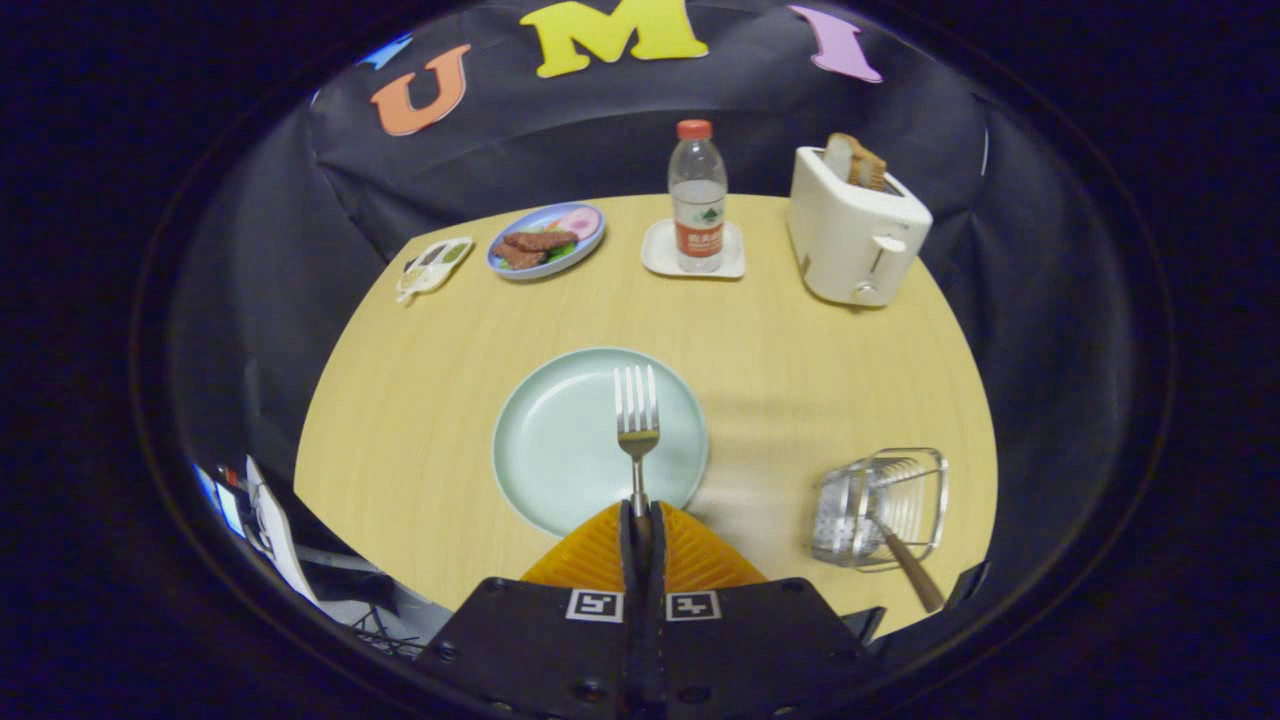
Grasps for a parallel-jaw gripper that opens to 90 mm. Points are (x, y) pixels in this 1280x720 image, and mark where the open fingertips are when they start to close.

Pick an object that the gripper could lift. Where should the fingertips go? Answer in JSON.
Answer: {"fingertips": [[834, 444], [878, 485]]}

